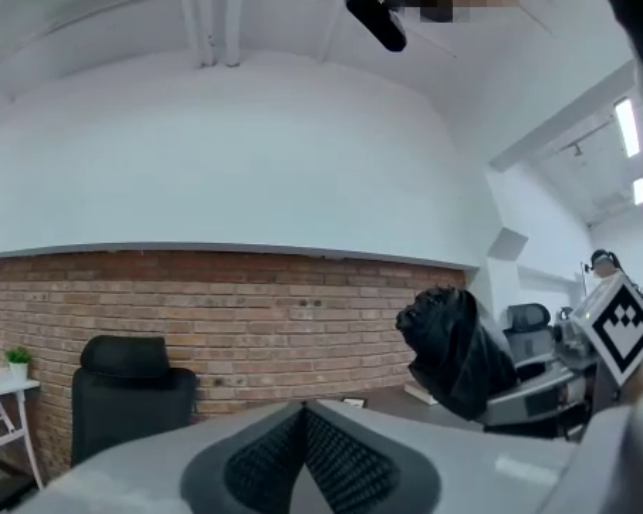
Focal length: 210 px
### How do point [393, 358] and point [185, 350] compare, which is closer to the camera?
point [185, 350]

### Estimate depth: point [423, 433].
0.059 metres

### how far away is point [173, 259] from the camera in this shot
0.844 metres

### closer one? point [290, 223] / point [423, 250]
point [290, 223]

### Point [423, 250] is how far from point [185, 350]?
1.236 metres

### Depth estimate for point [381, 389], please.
0.909 metres

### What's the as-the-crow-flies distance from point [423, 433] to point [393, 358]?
1.101 metres

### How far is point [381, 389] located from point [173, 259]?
1.164 metres

